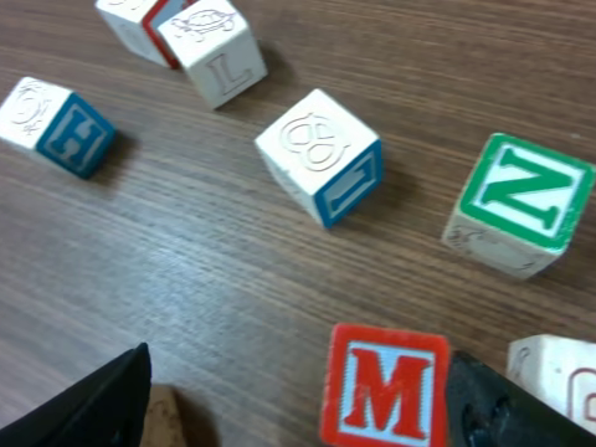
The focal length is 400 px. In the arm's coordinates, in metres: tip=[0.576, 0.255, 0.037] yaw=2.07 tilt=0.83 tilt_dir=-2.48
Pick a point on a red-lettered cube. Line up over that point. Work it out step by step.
Red-lettered cube: pixel (383, 411)
Spot straight below the gripper: (319, 375)
Error right in the image: about 0.020 m
Error up in the image: about -0.010 m
Image right, in the arm's axes = (cos(yaw), sin(yaw)) = (cos(2.07), sin(2.07)) = (-0.479, 0.878)
Image up, in the arm's axes = (-sin(yaw), cos(yaw)) = (-0.878, -0.479)
Move = error right * image right + error up * image up = 0.020 * (-0.479, 0.878) + (-0.010) * (-0.878, -0.479) = (-0.001, 0.022) m
Goal = tip + move = (0.576, 0.255) + (-0.001, 0.022) = (0.575, 0.277) m
Length of the move = sqrt((-0.001)^2 + 0.022^2) = 0.022 m
Lined up already (within 0.02 m)? 0.022 >= 0.02, so no
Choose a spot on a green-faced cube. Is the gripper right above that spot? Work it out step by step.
Green-faced cube: pixel (523, 199)
Spot straight below the gripper: (319, 375)
Error right in the image: about 0.062 m
Error up in the image: about 0.045 m
Image right, in the arm's axes = (cos(yaw), sin(yaw)) = (cos(2.07), sin(2.07)) = (-0.479, 0.878)
Image up, in the arm's axes = (-sin(yaw), cos(yaw)) = (-0.878, -0.479)
Move = error right * image right + error up * image up = 0.062 * (-0.479, 0.878) + 0.045 * (-0.878, -0.479) = (-0.069, 0.033) m
Goal = tip + move = (0.576, 0.255) + (-0.069, 0.033) = (0.507, 0.288) m
Length of the move = sqrt((-0.069)^2 + 0.033^2) = 0.076 m
Lined up (within 0.02 m)? 0.076 >= 0.02, so no
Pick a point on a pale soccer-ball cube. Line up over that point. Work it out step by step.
Pale soccer-ball cube: pixel (46, 122)
Spot straight below the gripper: (319, 375)
Error right in the image: about -0.105 m
Error up in the image: about 0.093 m
Image right, in the arm's axes = (cos(yaw), sin(yaw)) = (cos(2.07), sin(2.07)) = (-0.479, 0.878)
Image up, in the arm's axes = (-sin(yaw), cos(yaw)) = (-0.878, -0.479)
Move = error right * image right + error up * image up = -0.105 * (-0.479, 0.878) + 0.093 * (-0.878, -0.479) = (-0.031, -0.137) m
Goal = tip + move = (0.576, 0.255) + (-0.031, -0.137) = (0.545, 0.118) m
Length of the move = sqrt((-0.031)^2 + (-0.137)^2) = 0.140 m
Lined up already (within 0.02 m)? 0.140 >= 0.02, so no
